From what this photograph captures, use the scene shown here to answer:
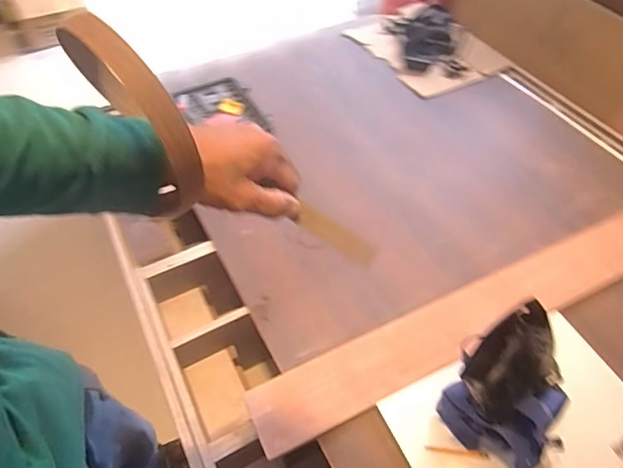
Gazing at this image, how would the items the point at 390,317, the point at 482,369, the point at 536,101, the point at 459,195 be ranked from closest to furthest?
the point at 482,369
the point at 390,317
the point at 459,195
the point at 536,101

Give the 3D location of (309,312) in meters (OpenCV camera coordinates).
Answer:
(-0.005, 0.188, 1.157)

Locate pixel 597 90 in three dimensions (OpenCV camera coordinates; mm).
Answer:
(1046, -523, 1708)

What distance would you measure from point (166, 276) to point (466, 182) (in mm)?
917

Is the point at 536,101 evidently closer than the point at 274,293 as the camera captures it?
No

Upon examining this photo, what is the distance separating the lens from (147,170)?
1.229 feet

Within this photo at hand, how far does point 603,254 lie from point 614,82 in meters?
0.814

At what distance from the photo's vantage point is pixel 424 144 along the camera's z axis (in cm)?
158.7

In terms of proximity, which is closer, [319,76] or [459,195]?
[459,195]

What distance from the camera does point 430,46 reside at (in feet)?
6.004

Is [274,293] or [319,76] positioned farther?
[319,76]

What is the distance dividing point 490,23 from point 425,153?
930mm

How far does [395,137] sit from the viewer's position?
5.324ft

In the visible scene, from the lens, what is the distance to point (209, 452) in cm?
96.5

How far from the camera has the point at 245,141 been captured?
41.8cm

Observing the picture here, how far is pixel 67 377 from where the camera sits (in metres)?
0.499

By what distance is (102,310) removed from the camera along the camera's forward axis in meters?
1.939

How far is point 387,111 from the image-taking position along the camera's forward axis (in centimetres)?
170.2

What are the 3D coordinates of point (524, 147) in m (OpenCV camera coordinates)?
(0.695, -0.282, 1.533)

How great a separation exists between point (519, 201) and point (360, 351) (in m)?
0.683

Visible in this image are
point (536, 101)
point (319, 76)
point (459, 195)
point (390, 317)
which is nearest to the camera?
point (390, 317)

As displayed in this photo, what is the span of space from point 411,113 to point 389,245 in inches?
24.44

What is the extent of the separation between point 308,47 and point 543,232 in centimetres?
126.1
